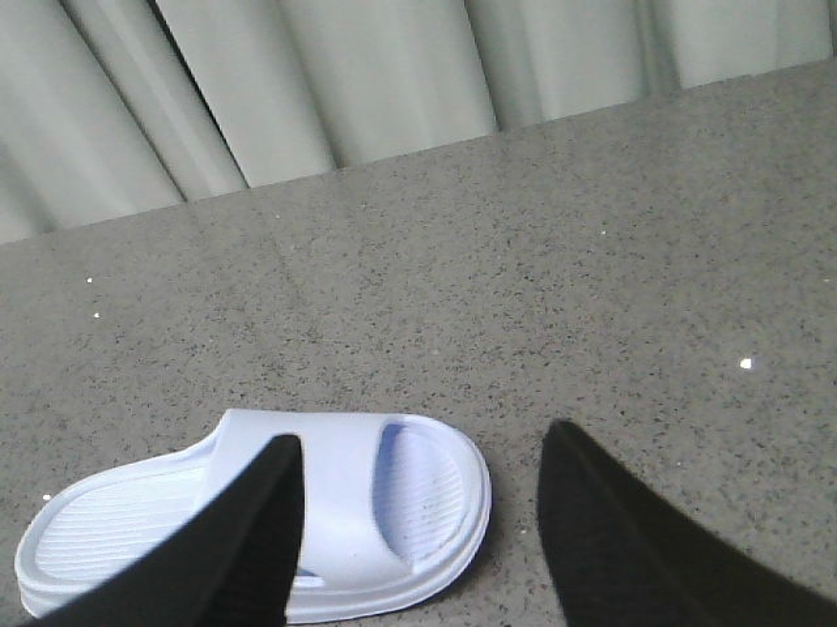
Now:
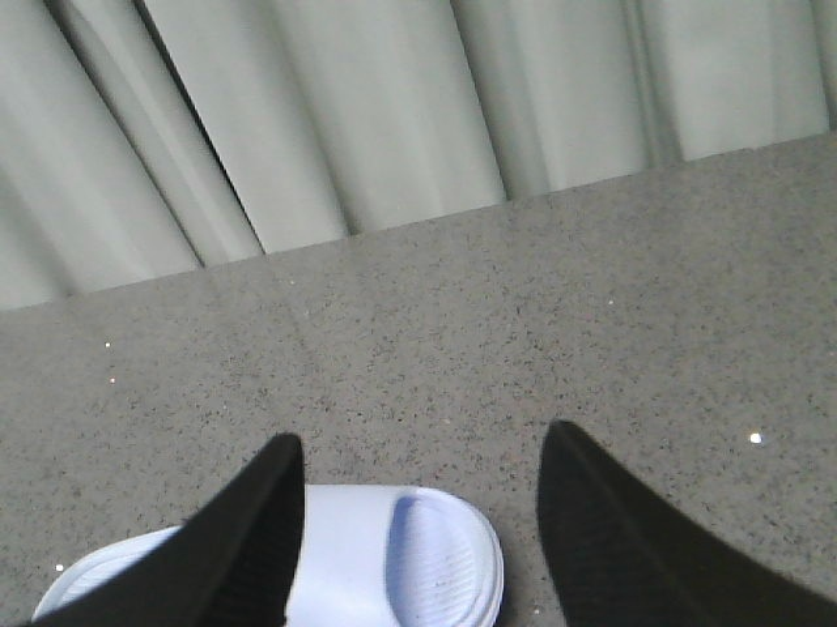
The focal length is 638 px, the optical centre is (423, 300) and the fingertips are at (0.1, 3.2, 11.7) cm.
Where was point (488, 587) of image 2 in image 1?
[475, 508]
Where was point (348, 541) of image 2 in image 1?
[335, 466]
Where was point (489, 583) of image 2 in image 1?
[476, 504]
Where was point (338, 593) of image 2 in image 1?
[326, 517]
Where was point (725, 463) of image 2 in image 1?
[714, 388]
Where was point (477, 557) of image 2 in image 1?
[464, 480]
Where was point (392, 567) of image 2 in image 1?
[380, 491]
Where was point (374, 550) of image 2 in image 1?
[361, 475]
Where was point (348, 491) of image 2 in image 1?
[336, 420]
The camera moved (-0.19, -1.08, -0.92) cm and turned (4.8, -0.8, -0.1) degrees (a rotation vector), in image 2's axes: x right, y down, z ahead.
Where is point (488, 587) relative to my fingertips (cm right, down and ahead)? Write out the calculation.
Same point in image 1: (475, 508)
Lens distortion: small, but there's too little parallax to triangulate reliably
Depth ≈ 27.5 cm
Right of the camera = (x - centre x) * depth / focal length = (488 - 423) * 27.5 / 638 = 2.8 cm
Down from the camera = (y - centre y) * depth / focal length = (587 - 300) * 27.5 / 638 = 12.4 cm
From the fingertips = (right, down, depth) - fingertips = (2.8, 12.4, 27.5) - (0.1, 3.2, 11.7) = (2.7, 9.2, 15.8) cm
If I closed now, would that point be between the fingertips? no
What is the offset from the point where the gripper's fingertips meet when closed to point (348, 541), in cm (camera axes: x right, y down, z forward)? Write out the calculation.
Same point in image 1: (335, 466)
Lens distortion: small
Without the rotation = (335, 466) rotated by (-4.8, 0.8, 0.1) degrees = (342, 524)
Disparity in y = 524 - 541 = -17 px
Pixels from centre = 524 - 300 = 224 px
Depth = (focal length * move down - pixels from centre * move ahead) / disparity = (638 * (-1.08) - 224 * (-0.92)) / (-17) = (-689.04 - (-206.08)) / (-17) = -482.96 / (-17) = 28.4 cm
Right of the camera = (x - centre x) * depth / focal length = (348 - 423) * 28.4 / 638 = -3.3 cm
Down from the camera = (y - centre y) * depth / focal length = (541 - 300) * 28.4 / 638 = 10.7 cm
From the fingertips = (right, down, depth) - fingertips = (-3.3, 10.7, 28.4) - (0.1, 3.2, 11.7) = (-3.4, 7.5, 16.7) cm
If I closed now, would that point be between the fingertips? no
